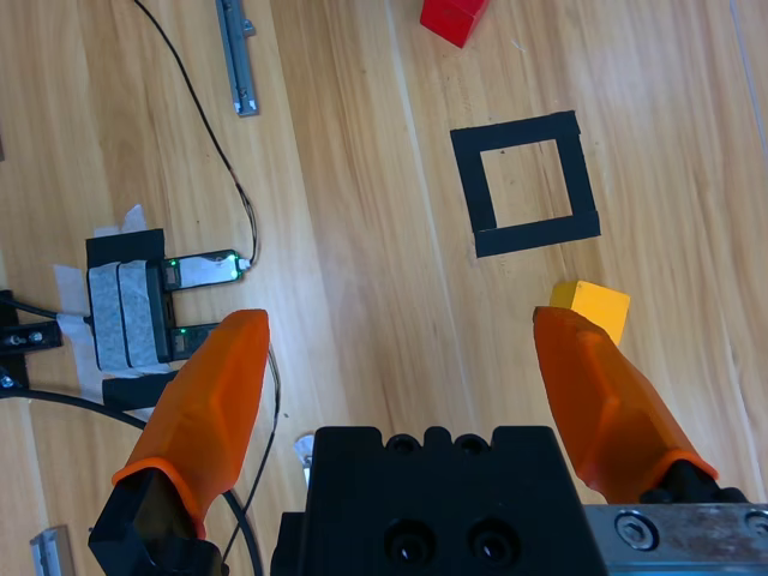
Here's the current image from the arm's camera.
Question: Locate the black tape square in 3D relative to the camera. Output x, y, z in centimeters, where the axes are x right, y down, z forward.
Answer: (8.6, -4.4, 36.4)

